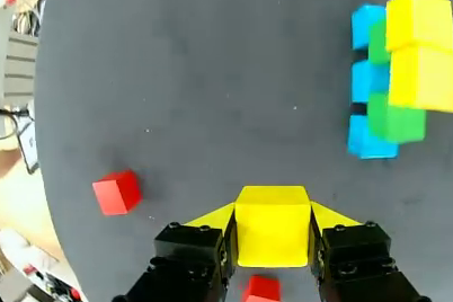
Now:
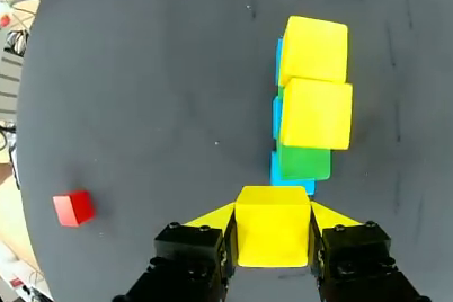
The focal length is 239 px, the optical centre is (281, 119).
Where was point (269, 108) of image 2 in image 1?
[348, 74]
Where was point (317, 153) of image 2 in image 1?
[415, 117]
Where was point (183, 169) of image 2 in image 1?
[253, 139]
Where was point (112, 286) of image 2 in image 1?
hidden
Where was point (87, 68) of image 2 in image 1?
[125, 31]
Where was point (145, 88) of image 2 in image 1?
[205, 50]
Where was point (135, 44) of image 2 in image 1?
[189, 3]
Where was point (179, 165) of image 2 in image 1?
[249, 134]
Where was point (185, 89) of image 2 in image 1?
[255, 51]
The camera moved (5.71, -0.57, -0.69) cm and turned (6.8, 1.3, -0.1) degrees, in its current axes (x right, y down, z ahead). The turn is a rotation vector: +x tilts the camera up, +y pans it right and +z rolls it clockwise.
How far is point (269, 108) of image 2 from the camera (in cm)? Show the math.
Match in image 1: (348, 74)
Lens distortion: small
With the camera's turn undone = (348, 74) rotated by (-6.8, -1.3, 0.1) degrees = (341, 103)
Disparity in x = 341 - 269 = 72 px
Pixels from centre = 341 - 281 = 60 px
Depth = (focal length * move right - pixels from centre * move ahead) / disparity = (239 * 5.71 - 60 * (-0.69)) / 72 = (1364.69 - (-41.4)) / 72 = 1406.09 / 72 = 19.5 cm
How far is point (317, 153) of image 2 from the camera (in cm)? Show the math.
Match in image 1: (415, 117)
Lens distortion: too large to triangulate
Depth ~ 13.5 cm
